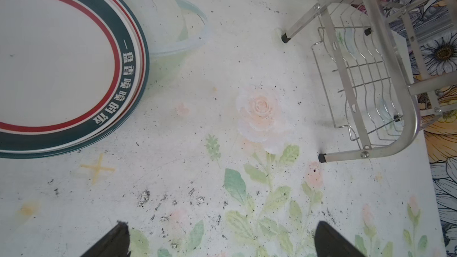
* **gripper approach distance the rack leg @ (313,12):** 29.0 cm
* **fingertip approach offset of the teal-and-red-rimmed plate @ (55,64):** 15.5 cm
* **lateral correction for the rack leg @ (313,12):** Right
* **sideways move to the teal-and-red-rimmed plate:** Left by 18.2 cm
